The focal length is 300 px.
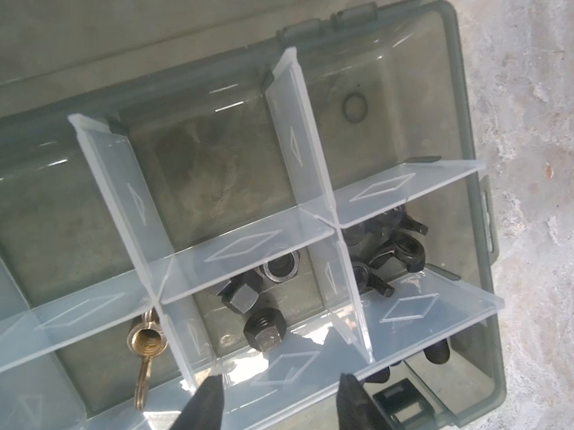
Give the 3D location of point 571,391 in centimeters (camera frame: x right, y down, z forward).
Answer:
(24.9, 14.4, 25.9)

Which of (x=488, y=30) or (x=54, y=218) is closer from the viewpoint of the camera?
(x=54, y=218)

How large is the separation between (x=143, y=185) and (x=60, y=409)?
0.116 meters

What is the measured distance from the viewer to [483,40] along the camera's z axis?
0.600ft

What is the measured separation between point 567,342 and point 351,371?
0.237 metres

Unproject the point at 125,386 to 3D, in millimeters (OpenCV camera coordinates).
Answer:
(-91, 90, 162)

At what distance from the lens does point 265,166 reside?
16.1 centimetres

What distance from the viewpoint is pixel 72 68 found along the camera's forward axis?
0.133 metres

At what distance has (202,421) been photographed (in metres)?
0.070

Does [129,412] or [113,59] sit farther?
[129,412]

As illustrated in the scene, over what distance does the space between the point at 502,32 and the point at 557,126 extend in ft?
0.248

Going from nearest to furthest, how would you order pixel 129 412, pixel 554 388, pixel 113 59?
pixel 113 59
pixel 129 412
pixel 554 388

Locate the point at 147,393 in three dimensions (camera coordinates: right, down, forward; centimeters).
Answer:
(-7.8, 9.3, 16.1)

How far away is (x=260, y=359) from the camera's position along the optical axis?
0.158 meters

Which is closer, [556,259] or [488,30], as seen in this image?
[488,30]

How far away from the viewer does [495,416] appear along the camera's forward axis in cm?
24.2

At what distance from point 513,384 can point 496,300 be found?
14.7cm

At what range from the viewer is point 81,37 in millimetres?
132

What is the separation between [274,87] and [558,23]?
19.6cm

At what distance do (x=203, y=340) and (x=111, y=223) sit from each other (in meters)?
0.075

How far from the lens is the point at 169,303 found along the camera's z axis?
11.6 cm

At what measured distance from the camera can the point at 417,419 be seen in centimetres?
16.9

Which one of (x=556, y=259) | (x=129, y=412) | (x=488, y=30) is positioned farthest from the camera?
(x=556, y=259)
